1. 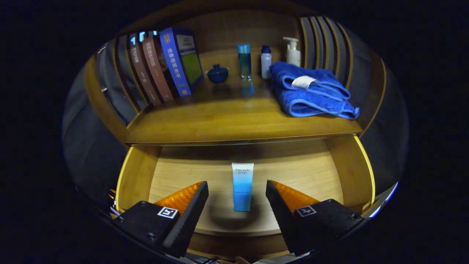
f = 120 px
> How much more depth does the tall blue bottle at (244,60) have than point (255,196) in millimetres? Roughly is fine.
75
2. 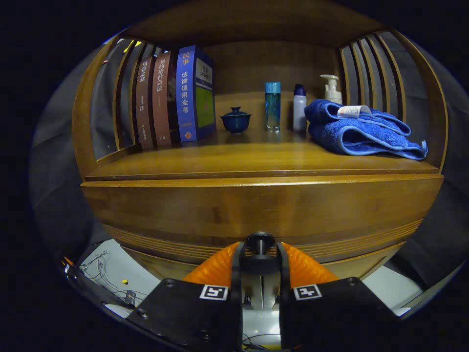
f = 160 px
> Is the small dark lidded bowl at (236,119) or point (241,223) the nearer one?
point (241,223)
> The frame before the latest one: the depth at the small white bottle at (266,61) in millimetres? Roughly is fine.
290
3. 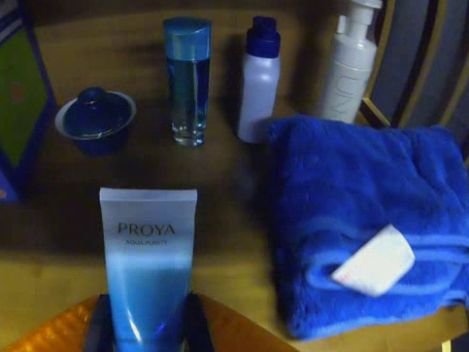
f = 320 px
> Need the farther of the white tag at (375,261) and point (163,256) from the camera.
white tag at (375,261)
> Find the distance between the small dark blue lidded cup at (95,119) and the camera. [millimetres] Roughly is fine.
258
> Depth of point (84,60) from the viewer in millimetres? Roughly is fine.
316
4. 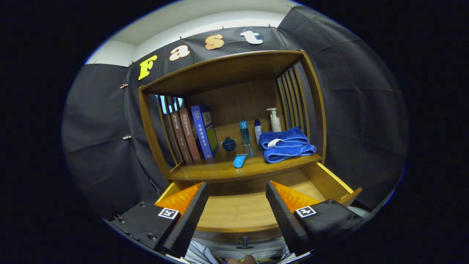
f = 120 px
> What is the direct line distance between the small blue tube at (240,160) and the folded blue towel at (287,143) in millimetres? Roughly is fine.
174
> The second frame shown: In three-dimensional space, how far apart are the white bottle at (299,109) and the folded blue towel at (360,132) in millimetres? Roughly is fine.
235
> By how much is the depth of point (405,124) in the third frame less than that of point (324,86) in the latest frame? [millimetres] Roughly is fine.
352
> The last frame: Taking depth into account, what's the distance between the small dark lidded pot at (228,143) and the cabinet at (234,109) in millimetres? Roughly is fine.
229
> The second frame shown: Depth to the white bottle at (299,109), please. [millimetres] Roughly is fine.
331
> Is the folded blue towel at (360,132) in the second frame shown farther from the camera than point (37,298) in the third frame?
Nope
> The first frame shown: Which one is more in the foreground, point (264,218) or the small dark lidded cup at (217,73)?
point (264,218)
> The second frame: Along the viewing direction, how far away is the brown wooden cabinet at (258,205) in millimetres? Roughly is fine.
119
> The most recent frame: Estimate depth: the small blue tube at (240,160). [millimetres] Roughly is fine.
408
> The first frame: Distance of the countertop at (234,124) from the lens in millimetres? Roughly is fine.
196
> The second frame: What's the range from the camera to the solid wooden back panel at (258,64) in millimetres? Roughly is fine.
369
